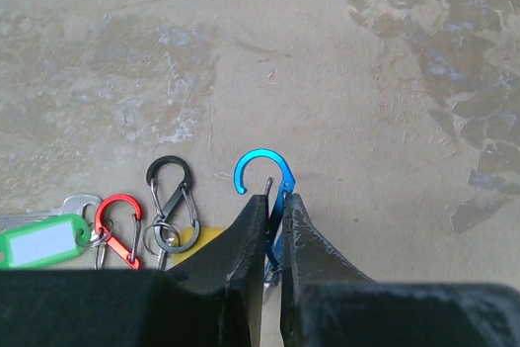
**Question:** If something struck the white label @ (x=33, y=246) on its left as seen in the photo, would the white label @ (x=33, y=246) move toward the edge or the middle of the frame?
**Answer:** the middle

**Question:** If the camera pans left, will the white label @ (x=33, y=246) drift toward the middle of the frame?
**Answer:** yes

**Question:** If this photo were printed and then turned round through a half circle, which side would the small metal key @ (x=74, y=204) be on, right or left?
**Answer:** right

